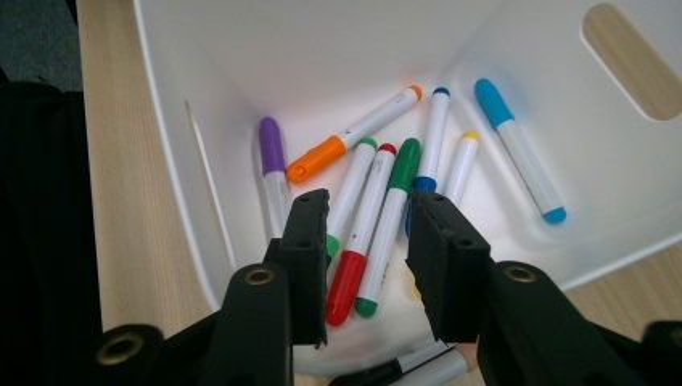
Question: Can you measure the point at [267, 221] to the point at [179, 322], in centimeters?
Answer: 8.4

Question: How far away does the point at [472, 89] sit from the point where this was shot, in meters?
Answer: 0.304

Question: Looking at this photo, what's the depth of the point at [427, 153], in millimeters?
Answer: 270

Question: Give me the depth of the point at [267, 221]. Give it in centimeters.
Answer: 23.7

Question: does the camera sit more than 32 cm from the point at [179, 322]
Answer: no

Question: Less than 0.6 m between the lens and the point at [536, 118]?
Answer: yes

